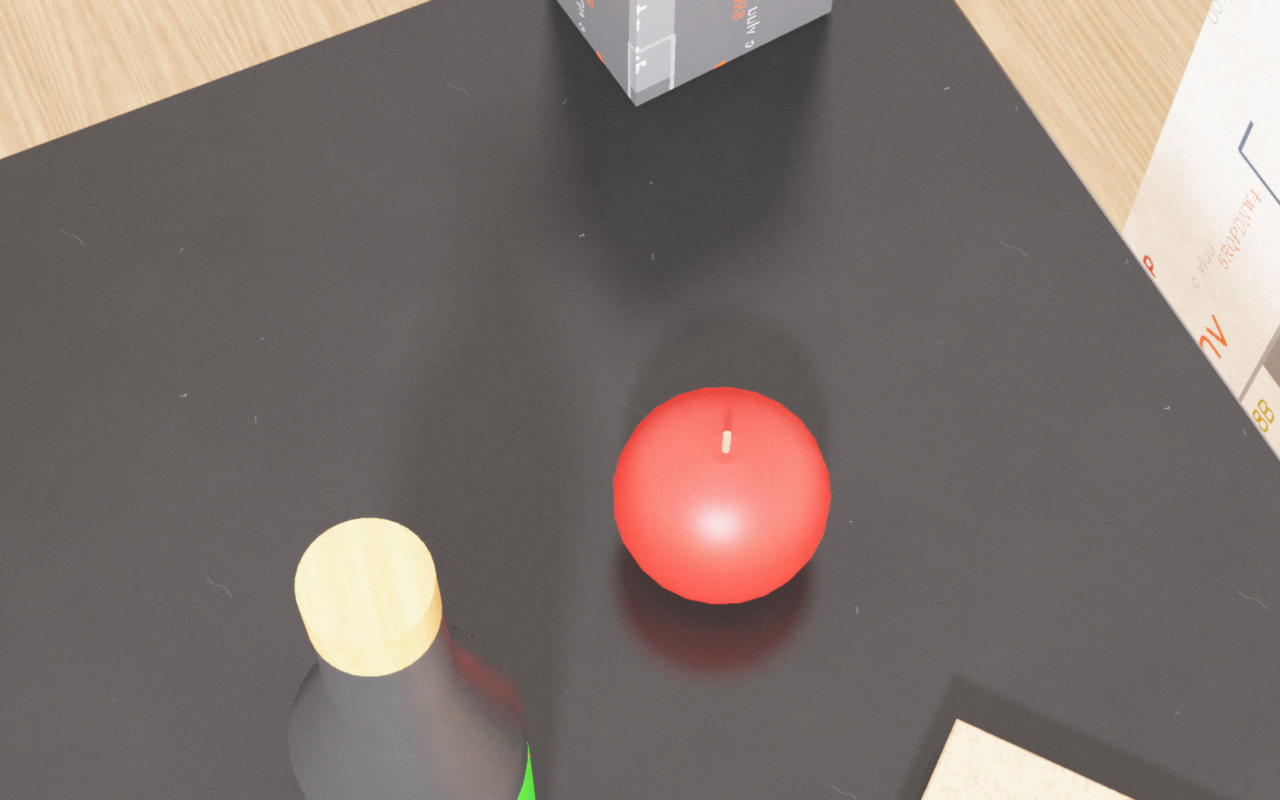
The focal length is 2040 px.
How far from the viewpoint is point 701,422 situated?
64.3 centimetres

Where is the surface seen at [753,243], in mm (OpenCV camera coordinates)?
(42, -58, 751)

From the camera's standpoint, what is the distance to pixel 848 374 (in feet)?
2.379

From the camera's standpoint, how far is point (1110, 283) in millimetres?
744

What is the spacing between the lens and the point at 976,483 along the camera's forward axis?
2.312 feet

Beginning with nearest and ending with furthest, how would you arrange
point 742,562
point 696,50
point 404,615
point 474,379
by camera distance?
point 404,615, point 742,562, point 474,379, point 696,50

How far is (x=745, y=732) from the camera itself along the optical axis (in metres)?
0.661

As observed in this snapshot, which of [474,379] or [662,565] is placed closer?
[662,565]

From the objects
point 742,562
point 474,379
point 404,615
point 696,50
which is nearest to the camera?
point 404,615

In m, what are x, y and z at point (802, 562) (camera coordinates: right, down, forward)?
(0.052, 0.052, 0.655)

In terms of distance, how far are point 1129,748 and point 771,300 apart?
202mm

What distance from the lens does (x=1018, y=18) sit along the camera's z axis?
1.879m

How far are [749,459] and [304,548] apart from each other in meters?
0.161

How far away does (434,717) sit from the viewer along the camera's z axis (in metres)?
0.477

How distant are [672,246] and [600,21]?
0.304ft

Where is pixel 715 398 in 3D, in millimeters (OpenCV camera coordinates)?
(24, 0, 652)

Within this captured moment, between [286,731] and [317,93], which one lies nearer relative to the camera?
[286,731]

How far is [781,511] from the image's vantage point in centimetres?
63.6

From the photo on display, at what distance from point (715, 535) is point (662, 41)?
213 millimetres

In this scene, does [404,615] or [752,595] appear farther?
[752,595]

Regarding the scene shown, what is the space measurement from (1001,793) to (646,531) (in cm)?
13.6

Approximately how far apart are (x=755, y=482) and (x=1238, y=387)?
0.721 meters

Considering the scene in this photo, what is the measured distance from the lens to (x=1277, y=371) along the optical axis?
3.999 ft
